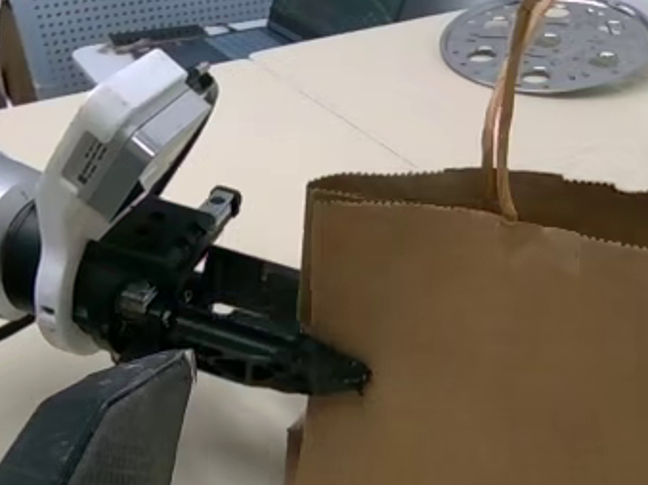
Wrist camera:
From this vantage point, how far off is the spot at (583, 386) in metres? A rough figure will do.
0.23
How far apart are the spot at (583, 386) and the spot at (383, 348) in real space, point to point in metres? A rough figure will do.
0.07
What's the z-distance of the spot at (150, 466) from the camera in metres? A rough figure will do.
0.09
